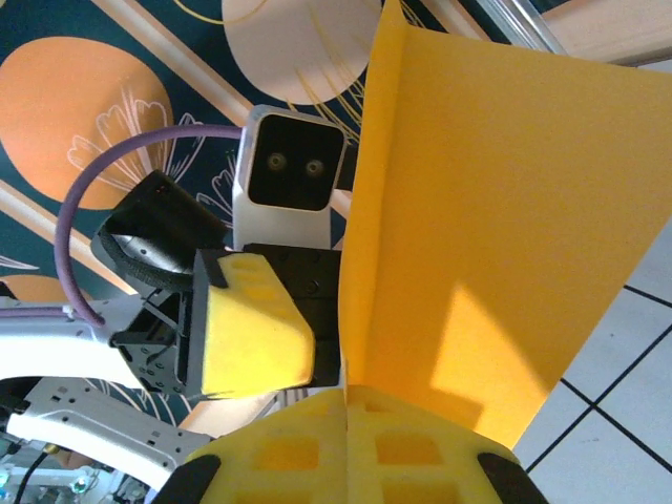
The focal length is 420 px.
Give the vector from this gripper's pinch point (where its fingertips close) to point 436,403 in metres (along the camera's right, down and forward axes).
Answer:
(0.033, 0.017, 0.052)

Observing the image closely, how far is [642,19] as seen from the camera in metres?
0.54

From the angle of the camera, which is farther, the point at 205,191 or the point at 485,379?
the point at 205,191

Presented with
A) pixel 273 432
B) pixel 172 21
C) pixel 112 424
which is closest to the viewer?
pixel 273 432

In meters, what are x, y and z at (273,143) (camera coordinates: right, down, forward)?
(-0.027, -0.050, 0.183)

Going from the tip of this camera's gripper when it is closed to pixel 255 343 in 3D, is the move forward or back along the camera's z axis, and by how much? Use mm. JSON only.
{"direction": "forward", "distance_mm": 27}

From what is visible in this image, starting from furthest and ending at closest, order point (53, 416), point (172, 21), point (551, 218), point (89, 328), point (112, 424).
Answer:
point (172, 21)
point (112, 424)
point (53, 416)
point (89, 328)
point (551, 218)

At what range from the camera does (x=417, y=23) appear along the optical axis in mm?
681

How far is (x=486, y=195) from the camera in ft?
0.43

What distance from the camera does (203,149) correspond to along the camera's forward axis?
0.66 meters

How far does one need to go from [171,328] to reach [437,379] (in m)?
0.21

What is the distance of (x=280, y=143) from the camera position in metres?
0.18

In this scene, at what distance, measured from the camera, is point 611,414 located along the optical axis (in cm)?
31.0

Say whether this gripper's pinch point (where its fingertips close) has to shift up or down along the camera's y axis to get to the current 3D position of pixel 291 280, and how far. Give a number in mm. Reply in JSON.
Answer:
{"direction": "up", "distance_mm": 23}

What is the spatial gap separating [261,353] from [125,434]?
393 millimetres

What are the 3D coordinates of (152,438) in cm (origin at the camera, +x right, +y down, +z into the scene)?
(-19.5, 19.4, 43.8)

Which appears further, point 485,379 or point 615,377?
point 615,377

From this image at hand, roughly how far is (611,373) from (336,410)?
34.0cm

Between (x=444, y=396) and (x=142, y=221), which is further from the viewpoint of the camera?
(x=142, y=221)

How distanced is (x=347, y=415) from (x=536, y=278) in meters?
0.09

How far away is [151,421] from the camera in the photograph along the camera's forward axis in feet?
1.48

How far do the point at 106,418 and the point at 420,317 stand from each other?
1.356 feet

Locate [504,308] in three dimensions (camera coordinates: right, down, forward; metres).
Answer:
(0.055, 0.017, 0.136)

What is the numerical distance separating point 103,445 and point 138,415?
0.04 metres

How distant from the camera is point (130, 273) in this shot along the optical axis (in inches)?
9.42

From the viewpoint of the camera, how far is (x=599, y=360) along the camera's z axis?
1.130 ft

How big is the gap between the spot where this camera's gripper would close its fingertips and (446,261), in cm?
6.3
